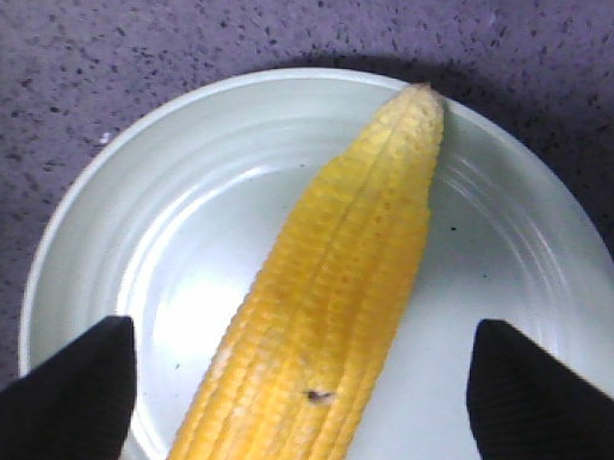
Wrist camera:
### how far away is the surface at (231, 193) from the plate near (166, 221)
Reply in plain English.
Straight-line distance, the plate near (166, 221) to the surface at (231, 193): 25 mm.

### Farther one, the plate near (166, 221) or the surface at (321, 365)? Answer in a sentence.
Between the plate near (166, 221) and the surface at (321, 365), the greater distance from the camera belongs to the plate near (166, 221).

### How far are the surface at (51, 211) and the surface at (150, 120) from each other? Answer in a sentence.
The Euclidean distance from the surface at (51, 211) to the surface at (150, 120) measures 67 mm.

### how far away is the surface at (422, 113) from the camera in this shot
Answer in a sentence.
The distance from the camera to the surface at (422, 113) is 164 mm.

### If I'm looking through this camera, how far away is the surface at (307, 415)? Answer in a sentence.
The surface at (307, 415) appears at a camera distance of 165 mm.

